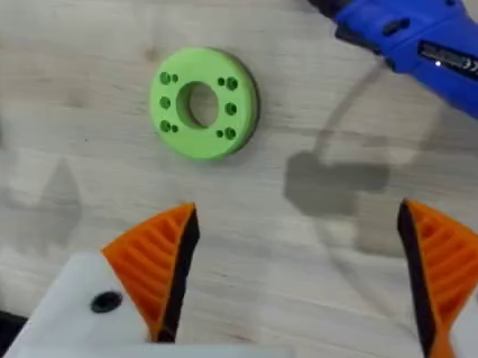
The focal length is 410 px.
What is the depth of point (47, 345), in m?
0.108
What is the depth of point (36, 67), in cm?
38.8
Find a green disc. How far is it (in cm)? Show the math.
Position in the image: (196, 66)
Endpoints: (204, 48), (204, 158)
Apparent size = 158 - 48 = 110 px
Real size ≈ 8.7 cm
Depth = focal length * real size / apparent size = 410 * 8.7 / 110 = 32.4 cm
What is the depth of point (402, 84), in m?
0.306
